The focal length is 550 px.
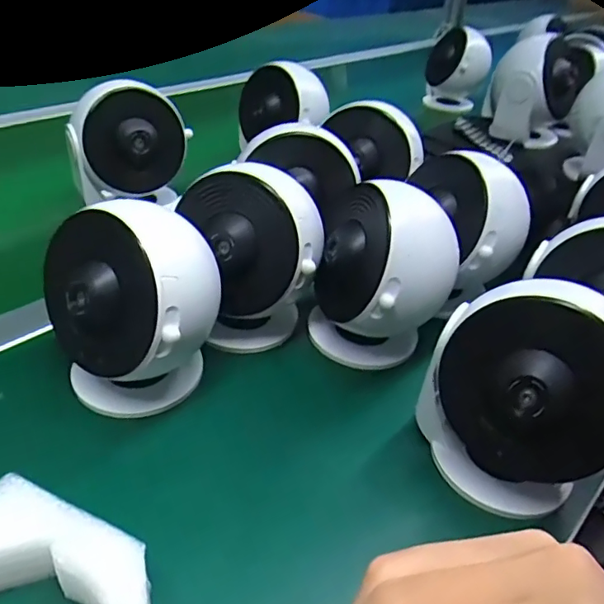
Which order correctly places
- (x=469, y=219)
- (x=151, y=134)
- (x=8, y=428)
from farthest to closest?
(x=151, y=134)
(x=469, y=219)
(x=8, y=428)

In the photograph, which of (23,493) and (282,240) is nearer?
(23,493)

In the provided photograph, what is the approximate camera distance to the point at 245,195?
0.36 m

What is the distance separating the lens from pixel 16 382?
358 millimetres

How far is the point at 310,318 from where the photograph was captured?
43.1 cm

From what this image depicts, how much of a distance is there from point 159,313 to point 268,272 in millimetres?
94

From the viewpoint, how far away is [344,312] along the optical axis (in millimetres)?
369

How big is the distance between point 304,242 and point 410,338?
0.12m

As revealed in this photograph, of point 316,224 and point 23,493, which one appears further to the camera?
point 316,224

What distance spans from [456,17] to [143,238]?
4.616 ft

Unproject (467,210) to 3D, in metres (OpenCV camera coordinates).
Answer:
(0.123, -0.068, 0.407)

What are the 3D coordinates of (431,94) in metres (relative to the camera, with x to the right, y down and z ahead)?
(0.229, -0.368, 0.972)

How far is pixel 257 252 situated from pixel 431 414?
0.15 meters

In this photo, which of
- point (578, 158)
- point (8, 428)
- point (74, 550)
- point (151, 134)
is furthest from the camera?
point (578, 158)

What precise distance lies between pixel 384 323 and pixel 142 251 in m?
0.16

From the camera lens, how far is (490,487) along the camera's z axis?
323mm

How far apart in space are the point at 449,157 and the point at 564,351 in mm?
207

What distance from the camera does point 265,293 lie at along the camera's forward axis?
1.215ft

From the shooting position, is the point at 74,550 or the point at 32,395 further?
the point at 32,395

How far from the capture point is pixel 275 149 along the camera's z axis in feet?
1.47

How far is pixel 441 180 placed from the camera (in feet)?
1.42

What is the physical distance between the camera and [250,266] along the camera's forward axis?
37.0cm

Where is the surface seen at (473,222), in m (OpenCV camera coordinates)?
(0.125, -0.058, 0.401)
